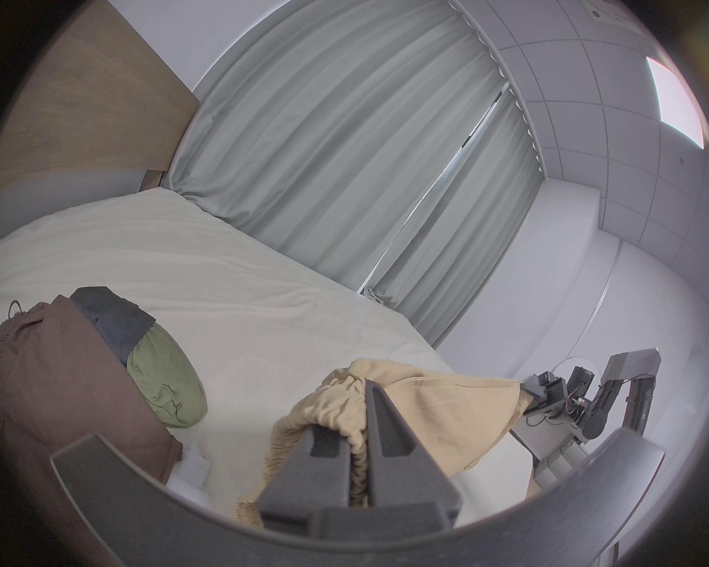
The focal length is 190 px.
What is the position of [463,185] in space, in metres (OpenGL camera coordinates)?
(0.859, 0.774, -1.273)

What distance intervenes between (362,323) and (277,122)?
3.686 feet

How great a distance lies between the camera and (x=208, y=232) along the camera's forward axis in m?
0.655

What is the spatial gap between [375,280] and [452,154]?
1135 mm

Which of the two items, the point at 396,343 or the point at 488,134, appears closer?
the point at 396,343

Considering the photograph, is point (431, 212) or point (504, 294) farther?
point (504, 294)

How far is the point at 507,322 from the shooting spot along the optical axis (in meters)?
1.671

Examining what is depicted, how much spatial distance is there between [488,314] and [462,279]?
1.789ft

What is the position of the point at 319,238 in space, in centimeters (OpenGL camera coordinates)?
(-21.3, 28.3, -116.2)

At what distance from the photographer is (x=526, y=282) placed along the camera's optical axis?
1.627 meters

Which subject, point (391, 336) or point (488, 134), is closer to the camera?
point (391, 336)

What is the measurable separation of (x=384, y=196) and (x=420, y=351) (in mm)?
985

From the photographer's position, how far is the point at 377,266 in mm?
1417

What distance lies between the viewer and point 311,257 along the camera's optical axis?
3.953 ft

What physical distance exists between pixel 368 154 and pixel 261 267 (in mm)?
878

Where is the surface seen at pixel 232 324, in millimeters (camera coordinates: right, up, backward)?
(-273, -91, -380)

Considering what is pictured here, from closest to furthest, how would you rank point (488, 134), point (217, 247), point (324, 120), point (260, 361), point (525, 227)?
point (260, 361) → point (217, 247) → point (324, 120) → point (488, 134) → point (525, 227)

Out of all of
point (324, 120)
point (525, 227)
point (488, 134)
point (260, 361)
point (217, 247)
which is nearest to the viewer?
point (260, 361)

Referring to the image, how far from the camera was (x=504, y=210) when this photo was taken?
1580mm

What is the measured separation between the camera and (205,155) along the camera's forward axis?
698 mm

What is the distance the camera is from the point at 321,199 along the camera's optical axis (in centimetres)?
104.8

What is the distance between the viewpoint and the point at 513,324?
5.327 feet

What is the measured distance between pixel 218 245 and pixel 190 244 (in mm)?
139
